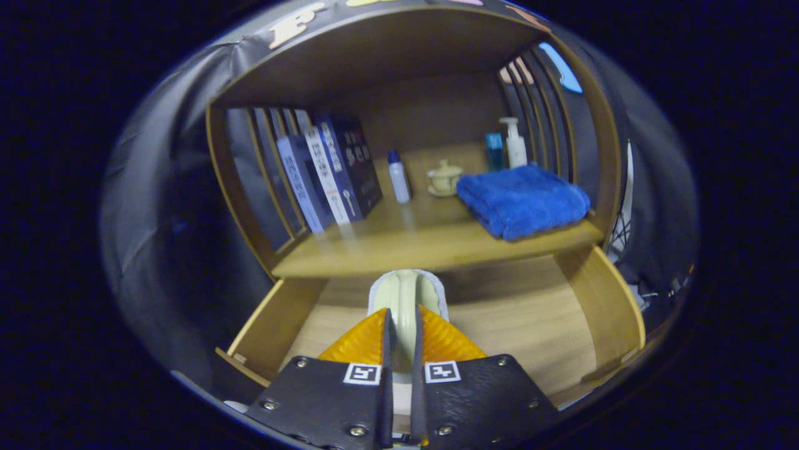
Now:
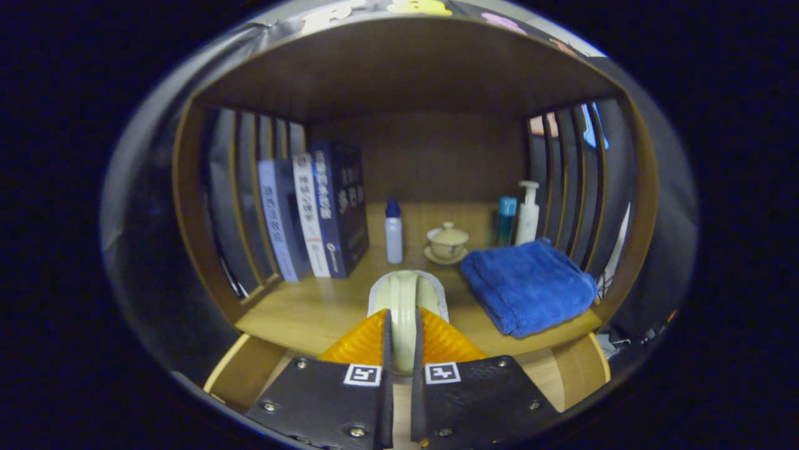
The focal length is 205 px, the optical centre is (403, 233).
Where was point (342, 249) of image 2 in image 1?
[356, 194]
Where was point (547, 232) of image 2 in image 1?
[536, 159]
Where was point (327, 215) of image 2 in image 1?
[339, 168]
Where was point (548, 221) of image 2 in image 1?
[535, 150]
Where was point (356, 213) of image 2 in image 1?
[365, 167]
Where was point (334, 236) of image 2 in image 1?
[347, 184]
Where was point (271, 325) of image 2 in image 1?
[304, 266]
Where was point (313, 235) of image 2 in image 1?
[330, 188]
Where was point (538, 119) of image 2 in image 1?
[504, 69]
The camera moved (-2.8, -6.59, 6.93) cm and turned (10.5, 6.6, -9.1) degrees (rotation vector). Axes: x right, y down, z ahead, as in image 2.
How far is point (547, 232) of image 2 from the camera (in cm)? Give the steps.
Same point in image 1: (536, 159)
Lens distortion: too large to triangulate
Estimated depth ≈ 35.8 cm
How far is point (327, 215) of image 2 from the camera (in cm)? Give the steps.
Same point in image 1: (339, 168)
Lens distortion: too large to triangulate
Estimated depth ≈ 30.8 cm
